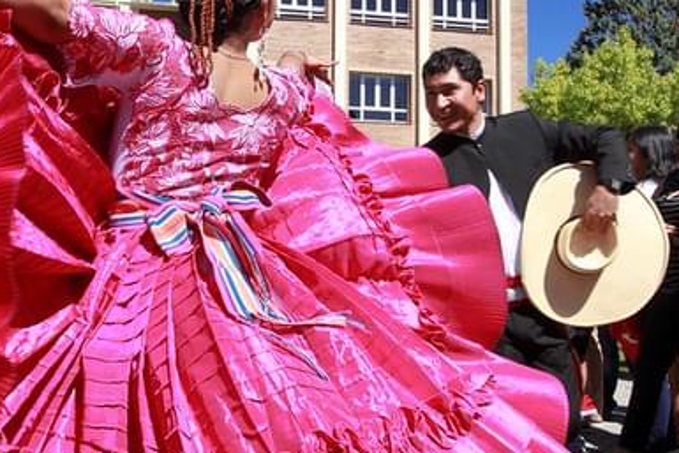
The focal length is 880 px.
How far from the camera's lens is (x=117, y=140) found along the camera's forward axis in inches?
87.6

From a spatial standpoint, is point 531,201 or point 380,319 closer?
point 380,319

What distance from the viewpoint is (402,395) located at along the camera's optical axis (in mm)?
1932

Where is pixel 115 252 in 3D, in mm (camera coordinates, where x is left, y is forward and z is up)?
(538, 2086, -64)

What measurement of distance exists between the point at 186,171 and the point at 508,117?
218 centimetres

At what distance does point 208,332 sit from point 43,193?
0.52 metres

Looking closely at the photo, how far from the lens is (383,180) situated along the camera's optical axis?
9.34ft

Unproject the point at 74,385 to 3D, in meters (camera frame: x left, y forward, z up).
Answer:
(0.58, 1.89, -0.35)

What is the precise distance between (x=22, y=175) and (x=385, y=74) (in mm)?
31634

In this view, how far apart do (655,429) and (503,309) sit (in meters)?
3.52

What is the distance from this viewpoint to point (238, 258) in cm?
209

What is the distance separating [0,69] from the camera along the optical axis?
182 cm

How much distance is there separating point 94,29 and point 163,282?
0.61m

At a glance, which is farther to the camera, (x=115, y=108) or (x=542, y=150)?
(x=542, y=150)

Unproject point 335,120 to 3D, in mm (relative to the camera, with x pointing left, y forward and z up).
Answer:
(13, 2964, 356)

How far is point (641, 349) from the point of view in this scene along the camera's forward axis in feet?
17.0

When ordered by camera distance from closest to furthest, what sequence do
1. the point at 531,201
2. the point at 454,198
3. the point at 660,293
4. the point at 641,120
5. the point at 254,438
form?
1. the point at 254,438
2. the point at 454,198
3. the point at 531,201
4. the point at 660,293
5. the point at 641,120

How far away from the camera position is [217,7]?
2.27 meters

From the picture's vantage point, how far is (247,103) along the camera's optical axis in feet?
7.58

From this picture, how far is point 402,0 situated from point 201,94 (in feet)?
106

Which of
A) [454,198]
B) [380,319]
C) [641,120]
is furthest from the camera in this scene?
[641,120]

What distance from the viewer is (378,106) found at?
108ft

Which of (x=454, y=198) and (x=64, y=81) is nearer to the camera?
(x=64, y=81)
